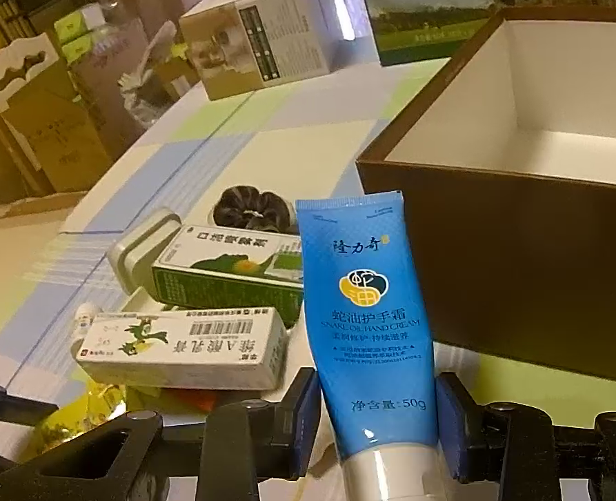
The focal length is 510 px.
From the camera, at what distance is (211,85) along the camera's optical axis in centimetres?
69.9

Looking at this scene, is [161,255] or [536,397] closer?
[536,397]

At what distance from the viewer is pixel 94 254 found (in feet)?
1.64

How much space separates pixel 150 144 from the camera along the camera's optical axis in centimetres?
67.4

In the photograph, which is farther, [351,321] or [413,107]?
[413,107]

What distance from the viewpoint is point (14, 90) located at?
1.36 metres

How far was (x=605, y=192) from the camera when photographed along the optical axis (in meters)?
0.16

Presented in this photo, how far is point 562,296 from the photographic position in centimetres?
21.0

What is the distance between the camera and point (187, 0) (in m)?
1.70

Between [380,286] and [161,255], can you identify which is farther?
[161,255]

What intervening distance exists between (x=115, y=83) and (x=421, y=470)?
1.40 m

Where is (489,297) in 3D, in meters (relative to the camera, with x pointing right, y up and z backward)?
(0.087, -0.023, -0.238)

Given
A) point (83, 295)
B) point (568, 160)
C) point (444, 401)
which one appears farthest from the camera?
point (83, 295)

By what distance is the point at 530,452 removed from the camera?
7.4 cm

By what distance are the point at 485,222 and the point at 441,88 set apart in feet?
0.38

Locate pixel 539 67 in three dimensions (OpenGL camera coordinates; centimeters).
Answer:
(18.7, 15.3, -37.6)

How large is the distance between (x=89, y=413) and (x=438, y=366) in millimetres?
221

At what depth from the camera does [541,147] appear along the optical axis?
39.7 centimetres

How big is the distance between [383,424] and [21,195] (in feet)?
5.64

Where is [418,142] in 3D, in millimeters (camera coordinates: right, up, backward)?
(59, 58, -270)

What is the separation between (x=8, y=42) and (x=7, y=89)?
324 millimetres

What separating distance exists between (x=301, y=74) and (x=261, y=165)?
8.32 inches

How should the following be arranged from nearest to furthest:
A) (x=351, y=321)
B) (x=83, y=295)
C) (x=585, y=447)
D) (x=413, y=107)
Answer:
(x=585, y=447)
(x=351, y=321)
(x=413, y=107)
(x=83, y=295)
